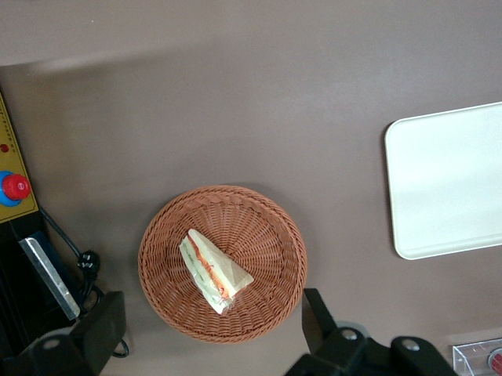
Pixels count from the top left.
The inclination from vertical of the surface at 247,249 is 86°.
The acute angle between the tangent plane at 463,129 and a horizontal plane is 0°.
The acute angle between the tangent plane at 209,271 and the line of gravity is 49°.
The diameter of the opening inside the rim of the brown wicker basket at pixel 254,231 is 275 mm.
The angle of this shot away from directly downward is 10°.
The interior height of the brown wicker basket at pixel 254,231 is 42 mm.
